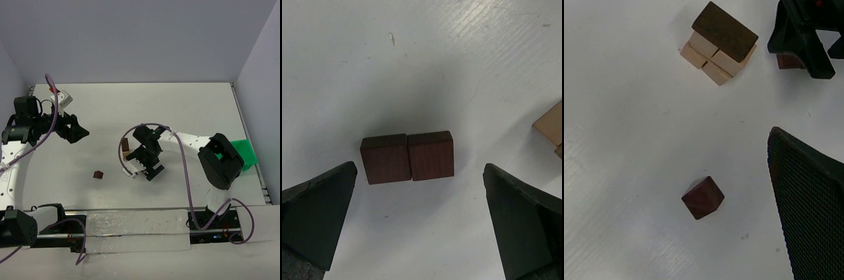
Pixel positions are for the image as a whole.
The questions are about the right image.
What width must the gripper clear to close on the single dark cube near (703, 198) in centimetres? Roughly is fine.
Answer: 4 cm.
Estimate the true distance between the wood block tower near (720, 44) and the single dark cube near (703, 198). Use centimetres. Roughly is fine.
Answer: 16 cm.
